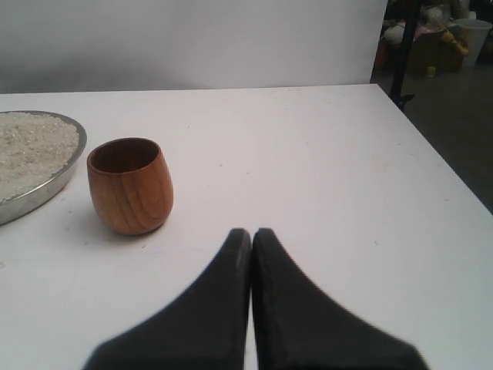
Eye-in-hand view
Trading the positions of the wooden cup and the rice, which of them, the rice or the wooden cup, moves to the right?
the rice

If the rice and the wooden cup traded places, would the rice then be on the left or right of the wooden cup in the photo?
right

